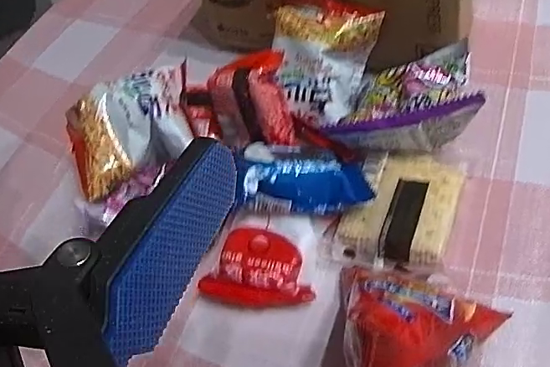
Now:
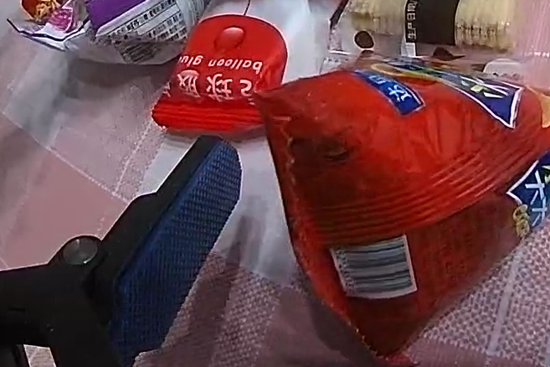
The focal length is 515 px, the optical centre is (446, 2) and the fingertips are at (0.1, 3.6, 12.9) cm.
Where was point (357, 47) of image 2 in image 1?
[344, 256]
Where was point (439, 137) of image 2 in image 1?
[419, 329]
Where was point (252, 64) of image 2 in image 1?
[280, 265]
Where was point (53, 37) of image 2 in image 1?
[105, 216]
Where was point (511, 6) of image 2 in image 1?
[444, 241]
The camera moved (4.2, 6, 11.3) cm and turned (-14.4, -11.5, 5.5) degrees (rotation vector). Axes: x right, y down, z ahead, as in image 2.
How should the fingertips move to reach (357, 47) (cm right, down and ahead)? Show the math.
Same point in image 1: (344, 256)
Lens distortion: too large to triangulate
Depth by eye ≈ 18.6 cm
Right of the camera = (x - centre x) × depth / focal length = (357 - 446) × 18.6 / 515 = -3.2 cm
Down from the camera = (y - centre y) × depth / focal length = (47 - 2) × 18.6 / 515 = 1.6 cm
From the fingertips = (right, down, depth) - fingertips = (-3.2, 1.6, 18.6) - (0.1, 3.6, 12.9) = (-3.3, -2.0, 5.7) cm
Between the fingers? no
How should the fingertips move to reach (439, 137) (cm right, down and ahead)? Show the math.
Same point in image 1: (419, 329)
Lens distortion: large, but it mostly cancels out here
Corrected for the turn = (419, 329) rotated by (14.4, 11.5, -5.5) degrees = (543, 169)
Shift in x = 543 - 439 = 104 px
Pixels from centre = 543 - 446 = 97 px
Depth = (focal length × move right - pixels from centre × move ahead) / shift = (515 × 4.2 - 97 × 11.3) / 104 = (2163 - 1096.1) / 104 = 1066.9 / 104 = 10.3 cm
Right of the camera = (x - centre x) × depth / focal length = (439 - 446) × 10.3 / 515 = -0.1 cm
Down from the camera = (y - centre y) × depth / focal length = (137 - 2) × 10.3 / 515 = 2.7 cm
From the fingertips = (right, down, depth) - fingertips = (-0.1, 2.7, 10.3) - (0.1, 3.6, 12.9) = (-0.2, -0.9, -2.6) cm
Between the fingers? maybe
